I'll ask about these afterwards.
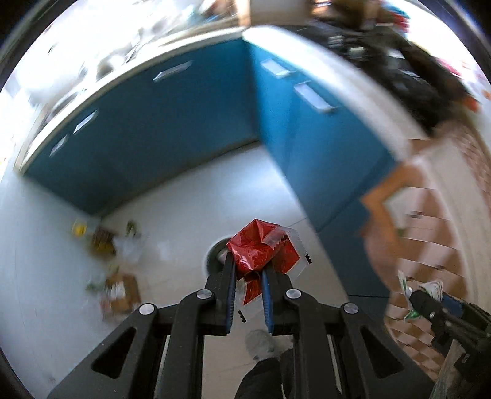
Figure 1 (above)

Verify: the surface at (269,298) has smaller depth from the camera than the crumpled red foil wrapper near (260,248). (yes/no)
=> Yes
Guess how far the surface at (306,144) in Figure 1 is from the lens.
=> About 57.3 cm from the camera.
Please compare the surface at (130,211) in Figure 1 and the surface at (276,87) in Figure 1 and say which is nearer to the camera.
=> The surface at (276,87) in Figure 1 is nearer.
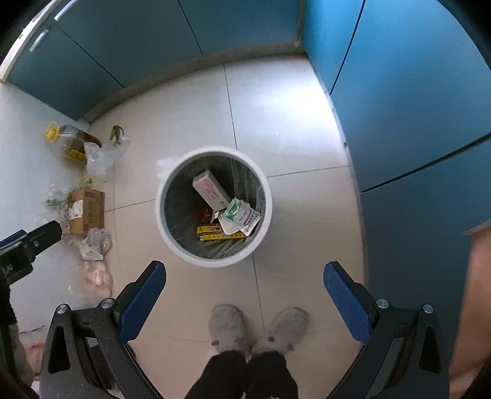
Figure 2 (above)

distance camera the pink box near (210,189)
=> About 44.9 cm.
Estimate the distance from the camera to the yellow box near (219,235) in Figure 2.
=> It's 47.8 cm away.
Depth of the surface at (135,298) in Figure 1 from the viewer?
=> Looks like 78.7 cm.
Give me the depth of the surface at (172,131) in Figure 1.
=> Roughly 79.0 cm from the viewpoint.
